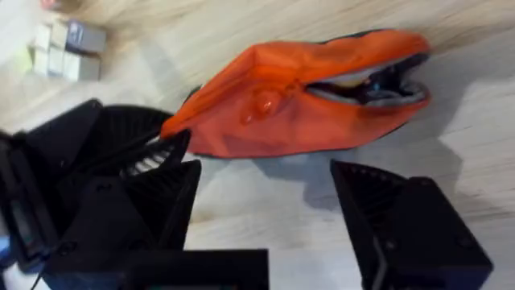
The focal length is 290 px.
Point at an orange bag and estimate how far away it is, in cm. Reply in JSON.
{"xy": [304, 97], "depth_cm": 19.0}
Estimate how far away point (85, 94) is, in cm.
40.9
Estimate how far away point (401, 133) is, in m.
0.250
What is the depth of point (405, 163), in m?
0.251
